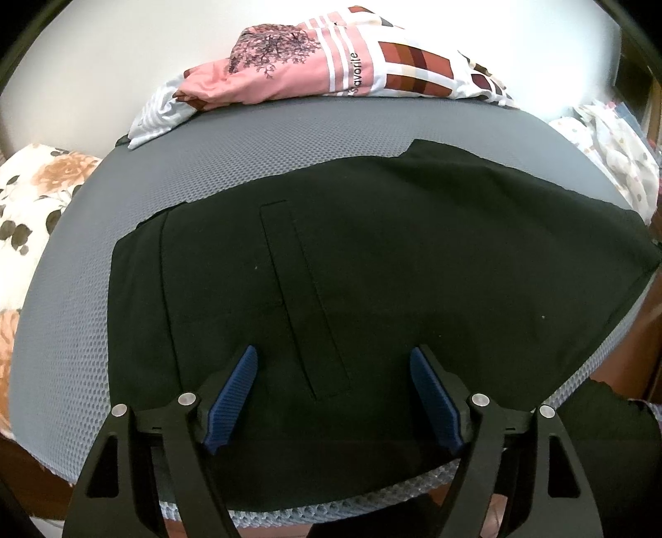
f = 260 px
The z-distance from the camera to the spot at (x=363, y=204) is 6.4 in.
The camera is separated from the spot at (x=245, y=167) by 9.4 in.
Looking through the camera, the spot at (x=234, y=128) is about 12.1 in away.
The spot at (x=478, y=281) lies at roughly 5.4 in from the camera.
From the lens, the spot at (x=320, y=243) is about 5.8 in away.
Of the spot at (x=243, y=350) and the spot at (x=425, y=145), nearest the camera position is the spot at (x=243, y=350).
The segment joining the spot at (x=320, y=243) and the spot at (x=243, y=350) has a length of 2.9 in.
